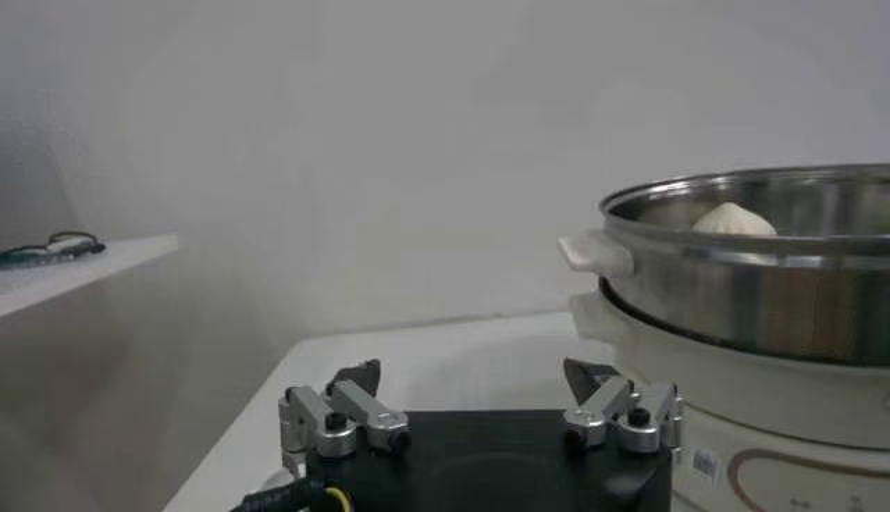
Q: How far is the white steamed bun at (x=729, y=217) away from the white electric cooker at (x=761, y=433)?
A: approx. 21.1 cm
